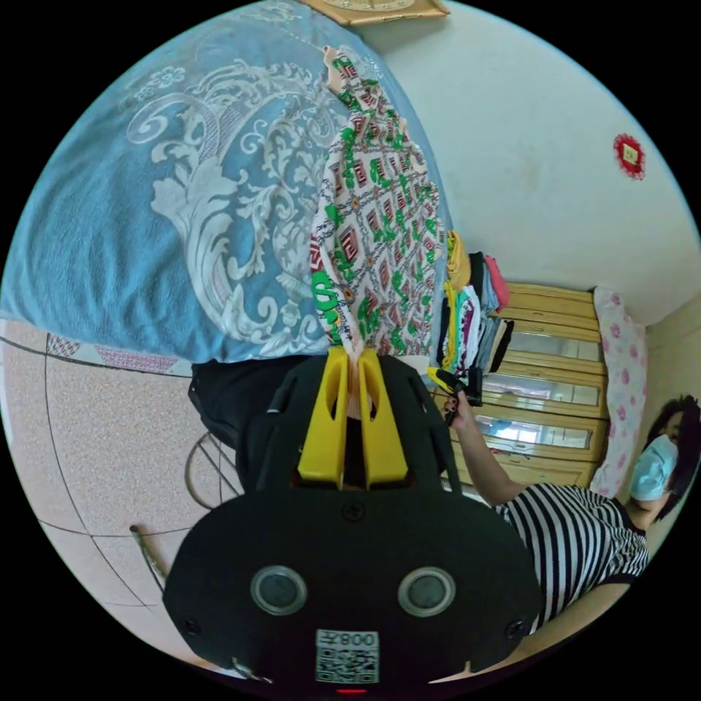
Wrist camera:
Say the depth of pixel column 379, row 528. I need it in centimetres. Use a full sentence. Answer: Along the camera's viewing axis, pixel column 379, row 528 is 4.3 centimetres out.
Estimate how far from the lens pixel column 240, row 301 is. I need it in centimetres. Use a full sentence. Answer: The scene depth at pixel column 240, row 301 is 12.1 centimetres.
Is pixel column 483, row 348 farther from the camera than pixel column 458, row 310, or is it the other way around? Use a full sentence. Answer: Of pixel column 483, row 348 and pixel column 458, row 310, the more distant from the viewpoint is pixel column 483, row 348.
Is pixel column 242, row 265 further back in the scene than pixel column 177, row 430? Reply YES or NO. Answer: NO
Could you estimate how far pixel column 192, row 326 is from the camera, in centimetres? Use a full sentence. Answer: The camera is separated from pixel column 192, row 326 by 10.3 centimetres.
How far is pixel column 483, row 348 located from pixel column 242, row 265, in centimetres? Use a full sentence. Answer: Going straight from pixel column 483, row 348 to pixel column 242, row 265 covers 114.2 centimetres.
